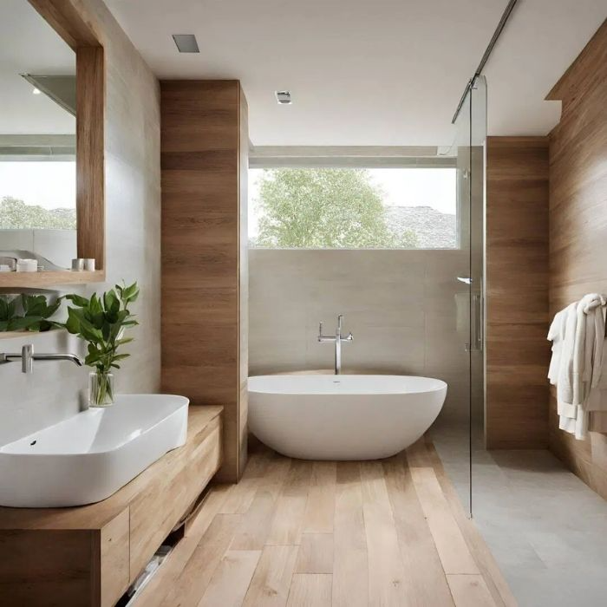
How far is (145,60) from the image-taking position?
356cm

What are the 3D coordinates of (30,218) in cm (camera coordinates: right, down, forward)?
(-100, -31, 228)

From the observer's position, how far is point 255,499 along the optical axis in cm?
367

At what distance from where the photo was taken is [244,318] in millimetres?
4164

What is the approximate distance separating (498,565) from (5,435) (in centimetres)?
210

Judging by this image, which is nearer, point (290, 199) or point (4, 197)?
point (4, 197)

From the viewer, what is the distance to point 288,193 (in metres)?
5.65

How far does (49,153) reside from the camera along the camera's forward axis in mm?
2467

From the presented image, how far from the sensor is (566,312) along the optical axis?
3773mm

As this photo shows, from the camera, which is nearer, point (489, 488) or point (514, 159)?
point (489, 488)

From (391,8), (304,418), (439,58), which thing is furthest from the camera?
(304,418)

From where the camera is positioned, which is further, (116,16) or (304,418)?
(304,418)

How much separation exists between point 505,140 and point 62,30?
129 inches

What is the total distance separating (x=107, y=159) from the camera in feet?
9.59

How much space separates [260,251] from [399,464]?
2.22m

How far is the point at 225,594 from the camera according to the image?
2.48 meters

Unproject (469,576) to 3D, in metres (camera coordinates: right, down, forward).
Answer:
(0.70, 1.15, 2.61)

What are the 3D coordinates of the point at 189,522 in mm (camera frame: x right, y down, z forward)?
(-601, 1154, 3275)

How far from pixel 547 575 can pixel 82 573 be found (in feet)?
6.32

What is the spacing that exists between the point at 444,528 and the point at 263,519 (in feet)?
3.12

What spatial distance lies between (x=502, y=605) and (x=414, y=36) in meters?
2.68

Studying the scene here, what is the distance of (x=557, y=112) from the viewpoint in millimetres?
4285

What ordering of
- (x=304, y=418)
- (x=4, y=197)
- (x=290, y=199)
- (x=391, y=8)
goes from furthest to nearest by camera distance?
(x=290, y=199) → (x=304, y=418) → (x=391, y=8) → (x=4, y=197)
